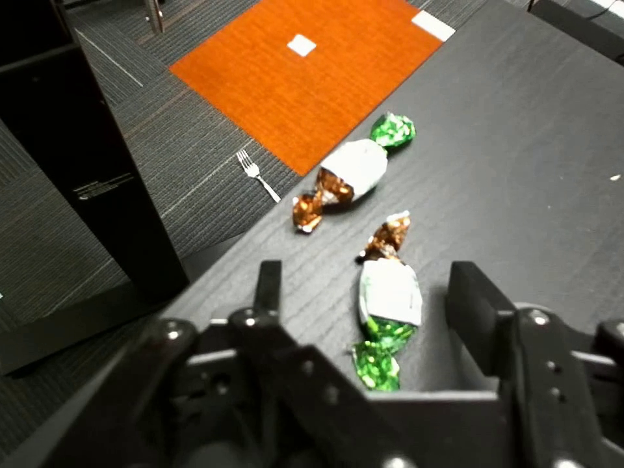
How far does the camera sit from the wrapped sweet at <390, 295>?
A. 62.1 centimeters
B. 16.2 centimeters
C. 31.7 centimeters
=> B
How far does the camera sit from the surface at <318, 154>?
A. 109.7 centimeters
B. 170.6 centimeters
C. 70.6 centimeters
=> A
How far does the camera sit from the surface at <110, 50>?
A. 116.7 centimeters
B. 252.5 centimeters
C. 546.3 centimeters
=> A
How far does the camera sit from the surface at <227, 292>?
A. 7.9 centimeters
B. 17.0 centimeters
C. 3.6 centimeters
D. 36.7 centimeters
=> B
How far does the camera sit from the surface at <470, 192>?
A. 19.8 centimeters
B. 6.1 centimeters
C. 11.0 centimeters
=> A
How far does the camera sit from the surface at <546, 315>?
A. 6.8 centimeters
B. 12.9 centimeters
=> B
